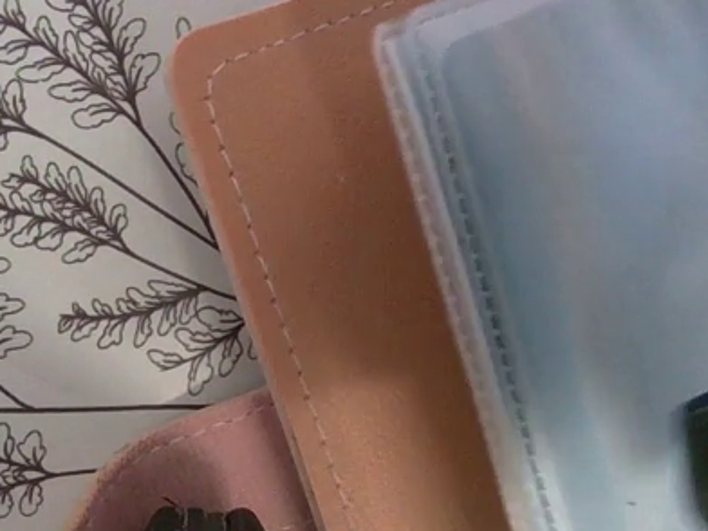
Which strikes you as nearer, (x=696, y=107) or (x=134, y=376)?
(x=134, y=376)

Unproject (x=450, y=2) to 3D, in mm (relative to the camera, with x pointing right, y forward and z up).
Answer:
(11, 102, 33)

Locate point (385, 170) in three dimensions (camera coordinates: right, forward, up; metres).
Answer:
(0.003, 0.099, 0.012)

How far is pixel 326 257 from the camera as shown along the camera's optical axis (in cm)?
9.4

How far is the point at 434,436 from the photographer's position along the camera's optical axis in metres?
0.104

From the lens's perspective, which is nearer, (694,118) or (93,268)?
(93,268)

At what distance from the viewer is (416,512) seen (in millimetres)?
104

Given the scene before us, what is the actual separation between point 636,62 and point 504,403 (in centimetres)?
5.0

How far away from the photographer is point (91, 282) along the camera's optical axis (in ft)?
0.288

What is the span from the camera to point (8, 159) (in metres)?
0.082

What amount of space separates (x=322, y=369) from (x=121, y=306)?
0.99 inches

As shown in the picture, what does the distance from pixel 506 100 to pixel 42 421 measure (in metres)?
0.070

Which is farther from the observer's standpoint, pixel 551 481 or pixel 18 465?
pixel 551 481

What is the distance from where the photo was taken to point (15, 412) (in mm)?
85

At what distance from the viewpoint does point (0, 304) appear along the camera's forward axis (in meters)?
0.083

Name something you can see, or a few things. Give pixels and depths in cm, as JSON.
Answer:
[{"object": "card holder", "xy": [329, 291], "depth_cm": 9.5}]

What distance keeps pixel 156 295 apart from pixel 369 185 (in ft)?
0.095

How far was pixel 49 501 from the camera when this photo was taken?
0.088 meters
